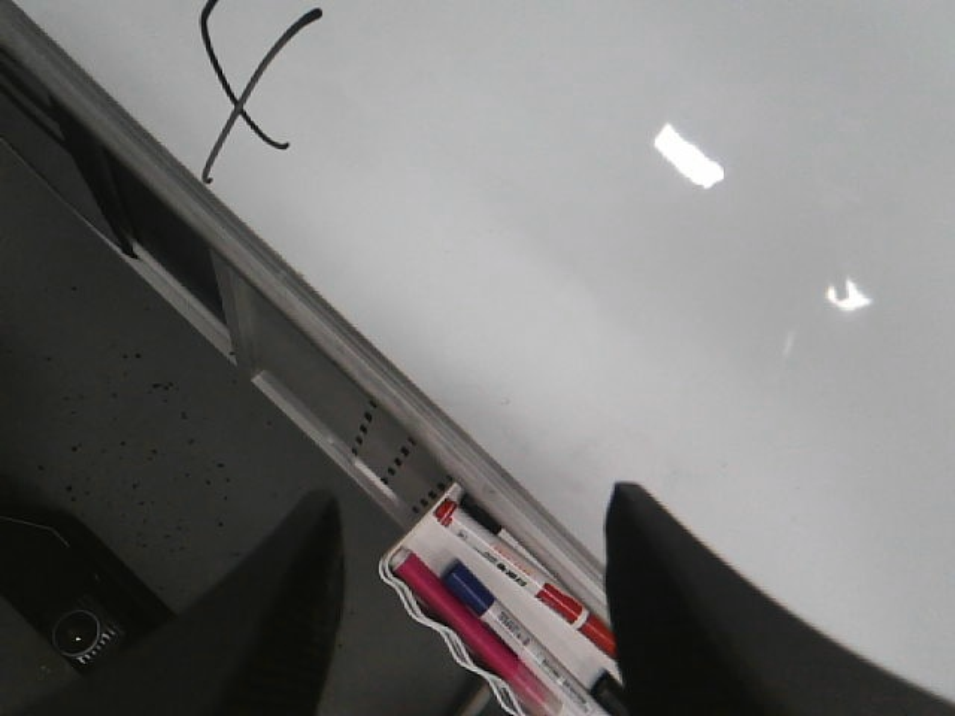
Along the approach vector, what's the offset from the TCP to the marker at (496, 551)?
About 27.7 centimetres
Calculate the end-effector-frame translation, excluding approach, that aligns the gripper with the marker at (496, 551).
1.1 centimetres right / 20.7 centimetres down
